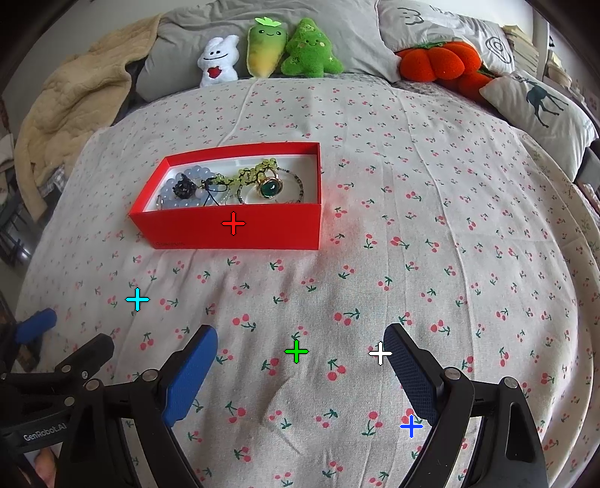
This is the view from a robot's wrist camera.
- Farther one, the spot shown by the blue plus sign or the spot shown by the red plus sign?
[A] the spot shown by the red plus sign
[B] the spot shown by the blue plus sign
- A
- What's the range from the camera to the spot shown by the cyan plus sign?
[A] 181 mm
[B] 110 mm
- A
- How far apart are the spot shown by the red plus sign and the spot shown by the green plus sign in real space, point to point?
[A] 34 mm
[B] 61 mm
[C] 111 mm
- C
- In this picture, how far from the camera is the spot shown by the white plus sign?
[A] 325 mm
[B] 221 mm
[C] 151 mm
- C
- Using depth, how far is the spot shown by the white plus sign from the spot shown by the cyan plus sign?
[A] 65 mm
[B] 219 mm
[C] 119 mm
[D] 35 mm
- B
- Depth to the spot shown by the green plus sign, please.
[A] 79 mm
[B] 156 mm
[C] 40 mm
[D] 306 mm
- B
